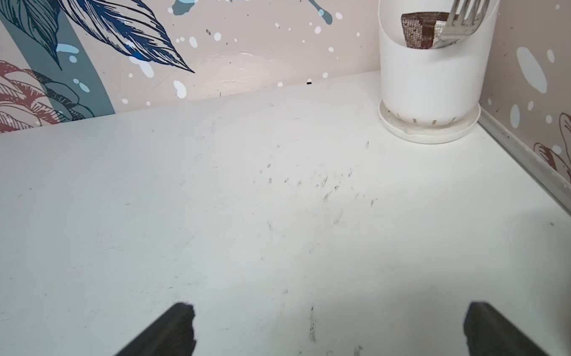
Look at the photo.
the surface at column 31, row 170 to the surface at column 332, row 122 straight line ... 37.6 centimetres
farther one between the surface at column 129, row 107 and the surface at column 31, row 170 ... the surface at column 129, row 107
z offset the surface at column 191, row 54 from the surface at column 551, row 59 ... 19.9 centimetres
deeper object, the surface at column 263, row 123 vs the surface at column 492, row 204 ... the surface at column 263, row 123
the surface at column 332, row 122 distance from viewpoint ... 37.0 centimetres
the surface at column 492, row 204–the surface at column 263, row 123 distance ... 28.4 centimetres
